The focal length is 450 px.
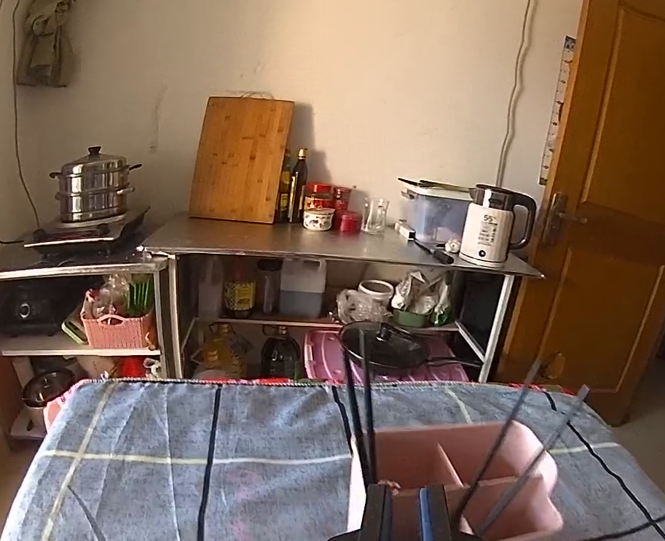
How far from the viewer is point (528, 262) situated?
1.443m

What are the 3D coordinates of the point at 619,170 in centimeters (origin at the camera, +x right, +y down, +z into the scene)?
(98.1, -41.5, 134.2)

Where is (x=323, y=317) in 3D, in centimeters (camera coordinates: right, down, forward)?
(-3.4, 17.0, 163.3)

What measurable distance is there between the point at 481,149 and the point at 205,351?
1265mm

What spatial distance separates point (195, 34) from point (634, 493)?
177.2cm

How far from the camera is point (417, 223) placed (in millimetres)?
1530

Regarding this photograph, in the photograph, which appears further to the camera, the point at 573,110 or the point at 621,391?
the point at 621,391

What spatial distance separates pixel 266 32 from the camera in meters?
1.458

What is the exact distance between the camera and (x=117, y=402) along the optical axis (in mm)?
526

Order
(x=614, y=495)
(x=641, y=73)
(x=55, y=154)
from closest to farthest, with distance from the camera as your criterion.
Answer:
1. (x=614, y=495)
2. (x=641, y=73)
3. (x=55, y=154)

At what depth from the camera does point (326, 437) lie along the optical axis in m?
0.501

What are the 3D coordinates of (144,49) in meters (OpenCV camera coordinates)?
(-0.710, -0.850, 1.415)

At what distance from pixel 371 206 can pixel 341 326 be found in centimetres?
43.5

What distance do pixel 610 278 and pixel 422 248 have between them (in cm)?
76.2

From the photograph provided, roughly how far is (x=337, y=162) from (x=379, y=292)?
1.720 feet

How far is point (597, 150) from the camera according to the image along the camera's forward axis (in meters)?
1.314

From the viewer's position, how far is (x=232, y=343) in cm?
165.1

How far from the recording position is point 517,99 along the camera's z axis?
160.2 centimetres

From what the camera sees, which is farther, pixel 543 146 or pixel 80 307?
pixel 543 146

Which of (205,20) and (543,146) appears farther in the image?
(543,146)

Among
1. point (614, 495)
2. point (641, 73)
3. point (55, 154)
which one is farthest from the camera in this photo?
point (55, 154)

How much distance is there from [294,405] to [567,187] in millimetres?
1241

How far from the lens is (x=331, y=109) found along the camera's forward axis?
156.7cm
